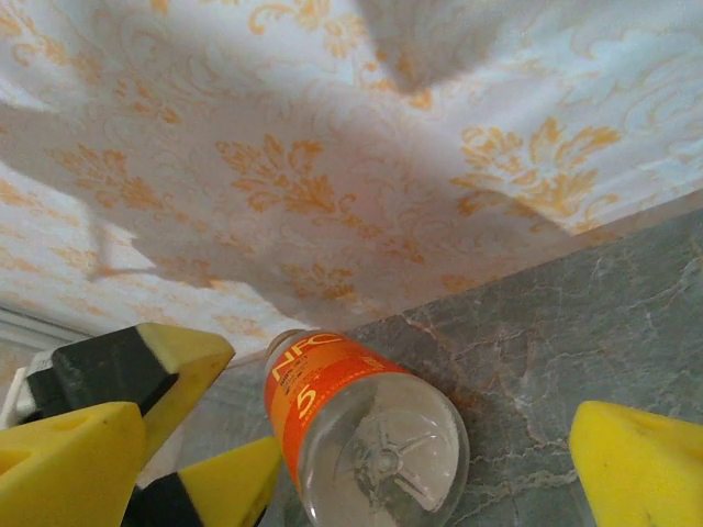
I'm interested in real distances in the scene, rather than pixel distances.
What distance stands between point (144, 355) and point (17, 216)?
175mm

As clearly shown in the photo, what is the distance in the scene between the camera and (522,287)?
17.5 cm

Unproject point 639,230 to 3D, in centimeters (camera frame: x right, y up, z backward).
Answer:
(9.5, 1.0, -14.3)

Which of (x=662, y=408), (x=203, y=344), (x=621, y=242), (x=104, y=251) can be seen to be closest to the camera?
(x=662, y=408)

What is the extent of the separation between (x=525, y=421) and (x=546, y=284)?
0.169 ft

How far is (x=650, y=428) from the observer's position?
0.08 meters

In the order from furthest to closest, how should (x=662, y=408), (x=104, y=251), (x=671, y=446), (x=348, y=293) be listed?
(x=104, y=251) > (x=348, y=293) > (x=662, y=408) > (x=671, y=446)

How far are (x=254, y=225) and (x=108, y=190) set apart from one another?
77 mm

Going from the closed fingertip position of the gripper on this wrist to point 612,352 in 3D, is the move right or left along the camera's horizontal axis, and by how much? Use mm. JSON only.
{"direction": "right", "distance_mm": 80}

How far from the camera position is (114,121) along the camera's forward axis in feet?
0.55

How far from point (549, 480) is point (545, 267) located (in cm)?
7.7

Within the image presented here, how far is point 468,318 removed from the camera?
193 mm

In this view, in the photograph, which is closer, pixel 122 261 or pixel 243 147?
pixel 243 147

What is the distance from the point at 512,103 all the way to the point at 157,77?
0.12 m

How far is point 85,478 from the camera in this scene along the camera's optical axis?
75 millimetres

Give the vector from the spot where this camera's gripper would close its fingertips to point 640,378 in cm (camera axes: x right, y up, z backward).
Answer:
(8.2, 0.1, -3.0)

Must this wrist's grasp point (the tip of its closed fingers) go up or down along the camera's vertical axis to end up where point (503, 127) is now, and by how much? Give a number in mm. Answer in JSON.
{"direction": "up", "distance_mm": 76}

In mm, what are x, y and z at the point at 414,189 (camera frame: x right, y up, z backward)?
(23, 27, -166)

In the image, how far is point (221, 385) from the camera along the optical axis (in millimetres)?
467

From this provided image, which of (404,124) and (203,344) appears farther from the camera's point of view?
(203,344)

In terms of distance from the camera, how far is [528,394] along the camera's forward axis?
152 mm

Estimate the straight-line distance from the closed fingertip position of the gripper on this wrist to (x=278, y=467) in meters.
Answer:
0.19

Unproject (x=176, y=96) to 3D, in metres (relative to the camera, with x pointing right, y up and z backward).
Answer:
(-0.063, 0.057, -0.149)

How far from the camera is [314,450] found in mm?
135

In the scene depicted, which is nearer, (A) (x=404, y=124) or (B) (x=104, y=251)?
(A) (x=404, y=124)

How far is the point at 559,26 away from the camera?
10.3 cm

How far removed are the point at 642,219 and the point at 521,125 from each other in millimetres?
56
